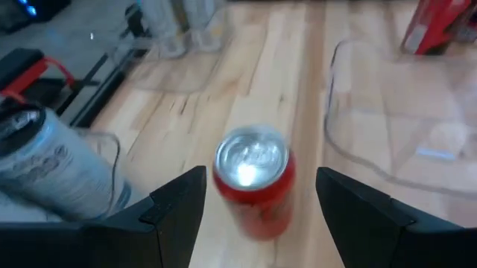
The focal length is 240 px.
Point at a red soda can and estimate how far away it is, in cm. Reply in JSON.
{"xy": [254, 163], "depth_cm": 17.5}
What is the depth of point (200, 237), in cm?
26.7
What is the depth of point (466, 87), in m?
0.34
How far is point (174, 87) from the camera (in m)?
0.43
